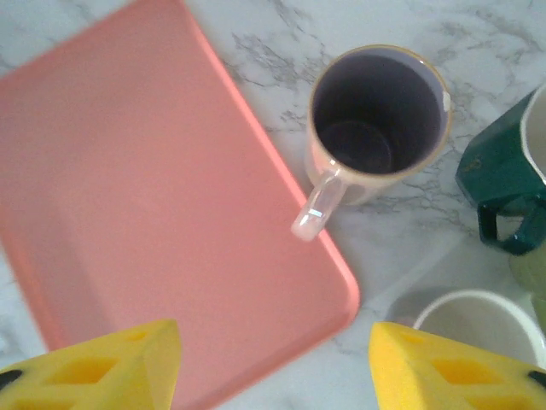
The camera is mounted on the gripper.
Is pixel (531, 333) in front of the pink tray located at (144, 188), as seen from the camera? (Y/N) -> Y
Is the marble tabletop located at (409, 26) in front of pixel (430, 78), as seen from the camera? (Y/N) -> N
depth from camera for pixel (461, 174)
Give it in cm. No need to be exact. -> 28
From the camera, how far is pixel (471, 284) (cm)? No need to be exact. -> 29
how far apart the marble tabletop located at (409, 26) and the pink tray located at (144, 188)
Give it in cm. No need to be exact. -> 31
